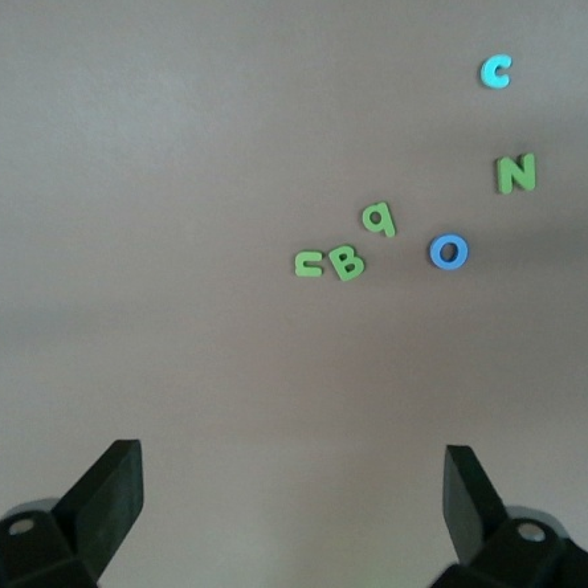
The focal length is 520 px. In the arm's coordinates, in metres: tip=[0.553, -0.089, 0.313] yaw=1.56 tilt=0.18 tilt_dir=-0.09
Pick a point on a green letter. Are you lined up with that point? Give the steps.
Green letter: pixel (350, 266)
Where the gripper would land: (318, 254)
Error right in the picture ≈ 0.029 m
Error up in the picture ≈ -0.013 m
Picture right, in the arm's axes = (cos(yaw), sin(yaw)) = (cos(1.56), sin(1.56)) = (0.011, 1.000)
Picture up, in the arm's axes = (-sin(yaw), cos(yaw)) = (-1.000, 0.011)
Move = error right * picture right + error up * picture up = 0.029 * (0.011, 1.000) + (-0.013) * (-1.000, 0.011) = (0.013, 0.029) m
Target = tip + move = (0.553, -0.089) + (0.013, 0.029) = (0.566, -0.060) m
Length of the move = sqrt(0.013^2 + 0.029^2) = 0.032 m
Lined up (within 0.02 m)? 0.032 >= 0.02, so no
